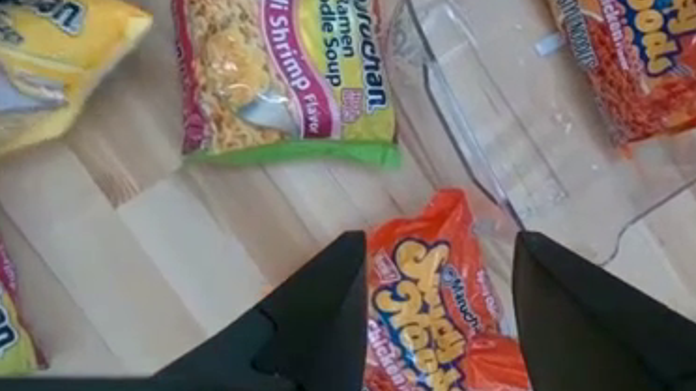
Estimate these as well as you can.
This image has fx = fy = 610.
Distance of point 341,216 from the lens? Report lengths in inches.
Roughly 14.3 inches
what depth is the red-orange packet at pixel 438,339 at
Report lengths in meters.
Roughly 0.321 meters
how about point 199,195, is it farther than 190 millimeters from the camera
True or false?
True
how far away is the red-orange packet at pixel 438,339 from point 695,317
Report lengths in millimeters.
Roughly 207 millimeters
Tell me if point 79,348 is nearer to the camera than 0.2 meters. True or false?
False
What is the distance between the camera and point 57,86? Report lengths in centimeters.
Roughly 30.4 centimeters
